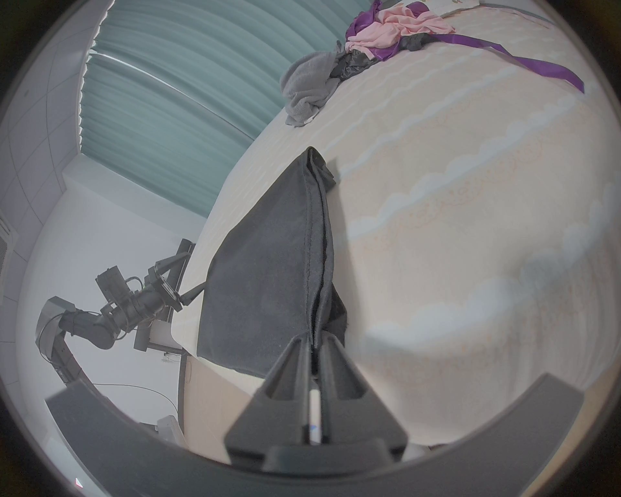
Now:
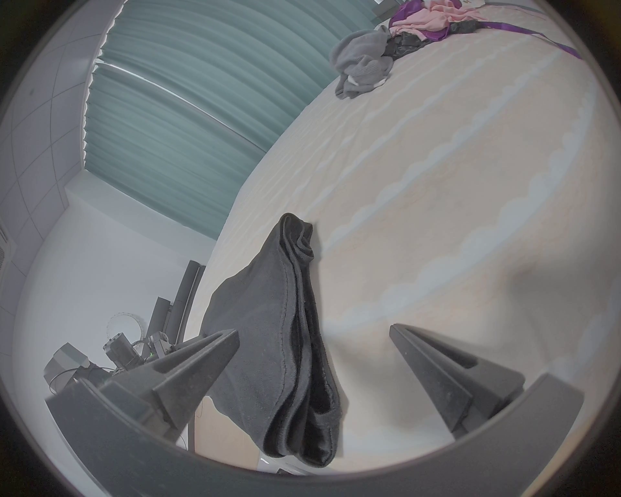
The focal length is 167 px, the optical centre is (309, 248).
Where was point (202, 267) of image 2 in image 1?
[193, 245]
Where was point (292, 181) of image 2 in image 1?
[239, 203]
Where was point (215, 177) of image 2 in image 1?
[205, 161]
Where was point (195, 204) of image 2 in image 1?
[186, 185]
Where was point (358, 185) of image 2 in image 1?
hidden
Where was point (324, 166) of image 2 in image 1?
[250, 203]
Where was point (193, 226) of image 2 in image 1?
[185, 205]
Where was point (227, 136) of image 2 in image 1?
[216, 122]
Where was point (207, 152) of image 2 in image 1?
[198, 137]
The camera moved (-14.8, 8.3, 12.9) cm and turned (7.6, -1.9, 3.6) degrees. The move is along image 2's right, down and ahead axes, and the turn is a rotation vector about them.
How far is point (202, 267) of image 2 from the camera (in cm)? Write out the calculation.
In image 1: (193, 245)
Lens distortion: too large to triangulate
Depth by eye ≈ 213.0 cm
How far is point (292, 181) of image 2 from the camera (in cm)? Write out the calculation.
In image 1: (239, 203)
Lens distortion: small
Corrected for the turn = (239, 203) rotated by (-7.6, 1.9, -3.6) degrees = (245, 231)
Parallax in y = 231 - 181 = 50 px
Pixels from centre = 231 - 248 = -17 px
Depth = (focal length × move down - pixels from centre × move ahead) / parallax = (167 × 8.3 - (-17) × 12.9) / 50 = (1386.1 - (-219.3)) / 50 = 1605.4 / 50 = 32.1 cm
